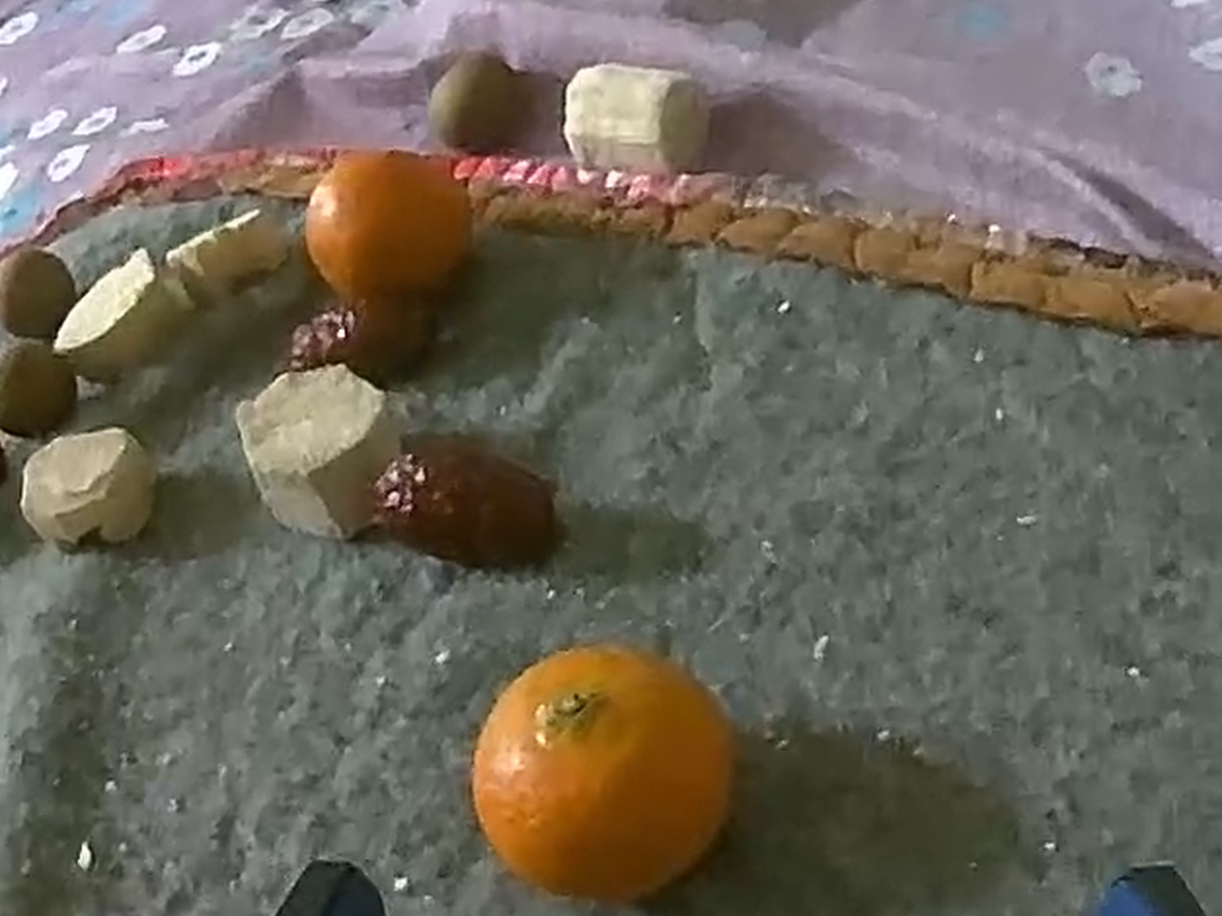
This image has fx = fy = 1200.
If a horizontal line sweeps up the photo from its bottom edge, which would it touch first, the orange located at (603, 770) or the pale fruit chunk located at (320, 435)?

The orange.

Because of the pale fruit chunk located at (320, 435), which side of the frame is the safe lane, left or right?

Right.

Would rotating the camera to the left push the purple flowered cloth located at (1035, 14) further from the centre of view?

Yes.

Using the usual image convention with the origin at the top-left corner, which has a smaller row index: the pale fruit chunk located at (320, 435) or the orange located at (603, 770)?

The pale fruit chunk.

